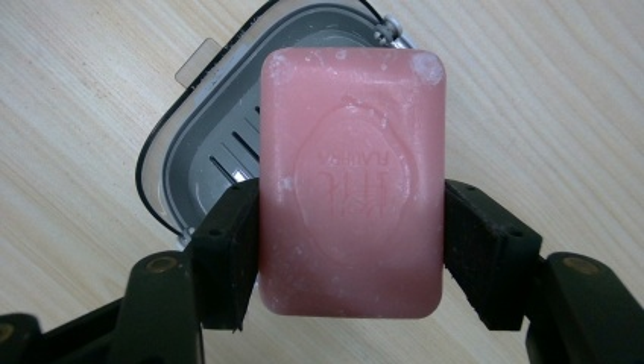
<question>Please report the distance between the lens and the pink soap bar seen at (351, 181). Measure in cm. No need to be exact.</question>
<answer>around 9 centimetres</answer>
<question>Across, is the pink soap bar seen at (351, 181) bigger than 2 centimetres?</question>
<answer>yep</answer>
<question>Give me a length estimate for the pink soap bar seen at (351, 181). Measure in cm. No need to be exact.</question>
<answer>around 7 centimetres</answer>
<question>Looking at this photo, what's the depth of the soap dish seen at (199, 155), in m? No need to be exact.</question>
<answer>around 0.16 metres</answer>
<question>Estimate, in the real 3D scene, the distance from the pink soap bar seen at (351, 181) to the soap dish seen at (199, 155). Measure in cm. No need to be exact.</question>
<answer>around 10 centimetres</answer>
